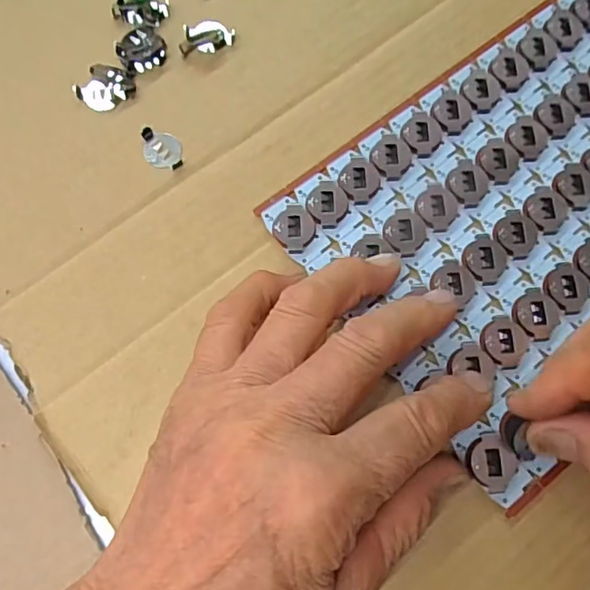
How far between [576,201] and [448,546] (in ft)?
0.496

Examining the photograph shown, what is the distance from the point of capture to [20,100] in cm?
24.8

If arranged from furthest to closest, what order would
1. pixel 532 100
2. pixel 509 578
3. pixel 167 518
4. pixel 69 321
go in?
1. pixel 532 100
2. pixel 69 321
3. pixel 509 578
4. pixel 167 518

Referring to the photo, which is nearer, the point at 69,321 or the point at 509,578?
the point at 509,578

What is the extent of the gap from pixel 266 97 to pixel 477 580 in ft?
0.711

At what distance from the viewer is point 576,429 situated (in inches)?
7.23

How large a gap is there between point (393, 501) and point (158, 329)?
111mm

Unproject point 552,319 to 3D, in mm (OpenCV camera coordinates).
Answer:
(103, 10, 220)

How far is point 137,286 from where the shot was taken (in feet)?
0.743

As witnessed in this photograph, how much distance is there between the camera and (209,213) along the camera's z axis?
0.237m

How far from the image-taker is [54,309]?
22.4 centimetres

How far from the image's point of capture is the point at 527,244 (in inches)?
9.02

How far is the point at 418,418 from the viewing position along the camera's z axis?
0.167m

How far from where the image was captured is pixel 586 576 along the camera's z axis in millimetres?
201

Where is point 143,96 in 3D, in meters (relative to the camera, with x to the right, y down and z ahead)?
(-0.070, -0.091, 0.252)

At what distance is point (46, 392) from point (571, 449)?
0.194 m

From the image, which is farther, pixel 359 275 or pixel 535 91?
pixel 535 91

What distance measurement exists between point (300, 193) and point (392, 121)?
0.179 feet

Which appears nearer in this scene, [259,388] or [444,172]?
[259,388]

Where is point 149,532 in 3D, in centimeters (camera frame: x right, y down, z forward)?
(-4.3, 7.0, 16.1)

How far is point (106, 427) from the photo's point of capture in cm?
21.1

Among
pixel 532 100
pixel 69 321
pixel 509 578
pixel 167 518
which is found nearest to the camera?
pixel 167 518

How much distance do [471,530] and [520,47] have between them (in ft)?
0.696
